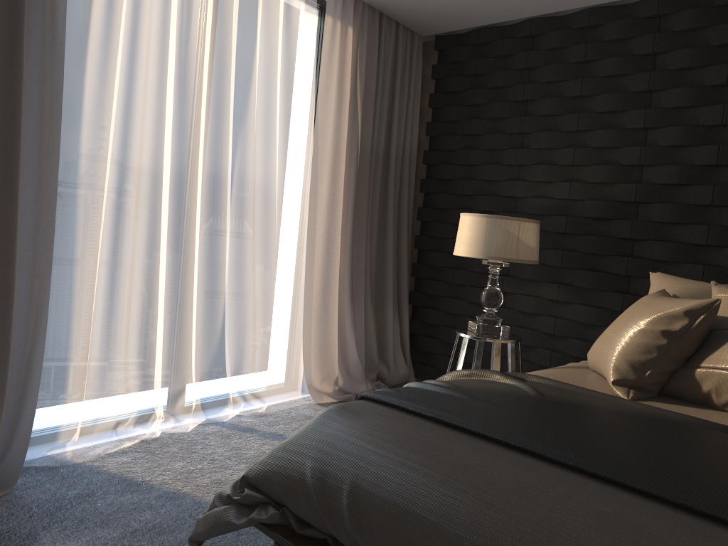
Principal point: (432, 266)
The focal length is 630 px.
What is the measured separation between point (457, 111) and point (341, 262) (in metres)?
1.29

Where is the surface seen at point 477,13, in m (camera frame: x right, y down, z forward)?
(0.28, -1.57, 3.88)

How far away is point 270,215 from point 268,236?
12 centimetres

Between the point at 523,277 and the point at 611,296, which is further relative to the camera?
the point at 523,277

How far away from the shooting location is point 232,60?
122 inches

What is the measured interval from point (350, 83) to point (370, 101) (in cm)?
19

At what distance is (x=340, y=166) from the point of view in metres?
3.82

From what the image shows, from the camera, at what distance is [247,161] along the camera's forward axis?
10.8ft

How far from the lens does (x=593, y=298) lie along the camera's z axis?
3544 mm

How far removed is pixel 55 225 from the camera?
2462mm

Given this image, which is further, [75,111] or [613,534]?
[75,111]

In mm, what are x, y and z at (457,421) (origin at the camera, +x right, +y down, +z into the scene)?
(66, 418, 1694)

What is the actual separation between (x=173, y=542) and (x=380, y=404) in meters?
0.87

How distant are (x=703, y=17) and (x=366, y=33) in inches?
76.5

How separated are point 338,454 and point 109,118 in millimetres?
1846

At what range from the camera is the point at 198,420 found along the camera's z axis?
3.21 meters

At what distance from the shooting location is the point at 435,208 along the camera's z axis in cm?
435

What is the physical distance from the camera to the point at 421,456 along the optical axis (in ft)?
5.11

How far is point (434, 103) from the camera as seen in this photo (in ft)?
14.3

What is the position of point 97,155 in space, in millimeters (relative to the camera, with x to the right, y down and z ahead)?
(-1402, -466, 2618)

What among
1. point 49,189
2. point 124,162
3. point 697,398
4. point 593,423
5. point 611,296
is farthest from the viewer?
point 611,296

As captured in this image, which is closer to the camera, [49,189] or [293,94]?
[49,189]

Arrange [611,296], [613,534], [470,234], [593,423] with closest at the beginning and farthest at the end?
1. [613,534]
2. [593,423]
3. [470,234]
4. [611,296]
